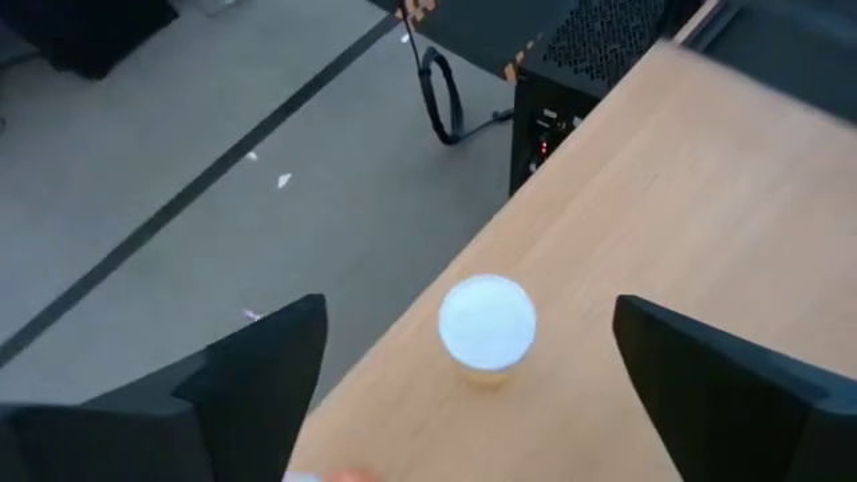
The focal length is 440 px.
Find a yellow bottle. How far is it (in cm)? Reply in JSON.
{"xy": [486, 326], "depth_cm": 11.4}
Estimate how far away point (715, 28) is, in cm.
39.2
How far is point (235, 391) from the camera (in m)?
0.067
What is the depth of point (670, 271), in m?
0.178
